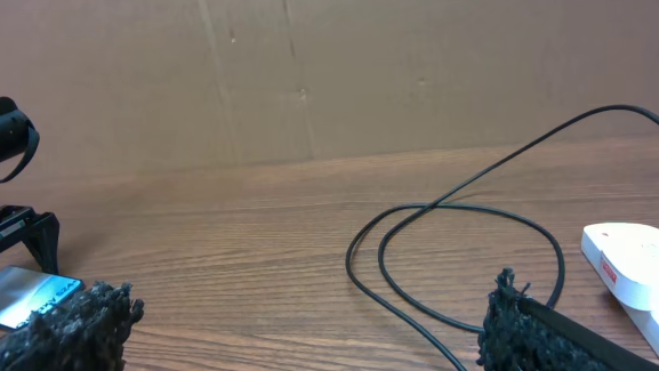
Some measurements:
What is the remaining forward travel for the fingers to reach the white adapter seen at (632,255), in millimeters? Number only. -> 150
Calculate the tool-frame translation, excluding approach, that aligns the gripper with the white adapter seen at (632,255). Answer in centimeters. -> 23.6 right / 9.9 down
